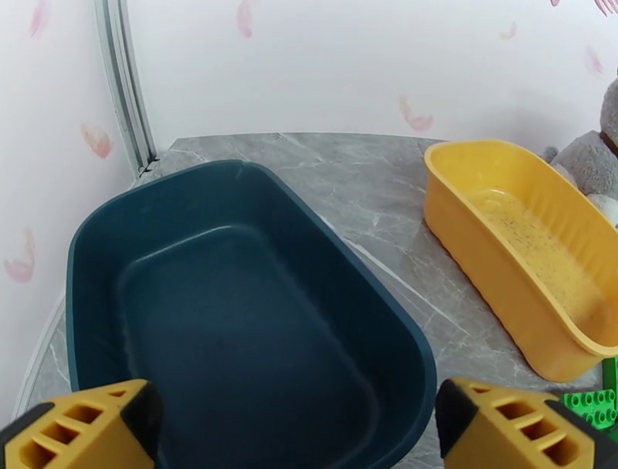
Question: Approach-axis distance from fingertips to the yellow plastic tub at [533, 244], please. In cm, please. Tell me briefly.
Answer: 16.7 cm ahead.

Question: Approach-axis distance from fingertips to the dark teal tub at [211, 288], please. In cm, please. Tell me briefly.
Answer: 13.8 cm ahead.

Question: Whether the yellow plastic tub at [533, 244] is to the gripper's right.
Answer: Yes.

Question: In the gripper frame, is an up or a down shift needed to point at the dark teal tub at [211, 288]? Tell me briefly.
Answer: Move the gripper down.

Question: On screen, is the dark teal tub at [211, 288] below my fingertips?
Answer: No.

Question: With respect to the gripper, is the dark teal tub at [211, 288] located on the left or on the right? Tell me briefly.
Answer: The dark teal tub at [211, 288]? left.

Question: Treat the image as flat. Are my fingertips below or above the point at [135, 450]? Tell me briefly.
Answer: In the image, the fingertips are above the point at [135, 450].

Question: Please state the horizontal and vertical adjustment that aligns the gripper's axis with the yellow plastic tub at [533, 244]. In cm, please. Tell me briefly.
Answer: It's 22.9 cm to the right and 3.6 cm down.

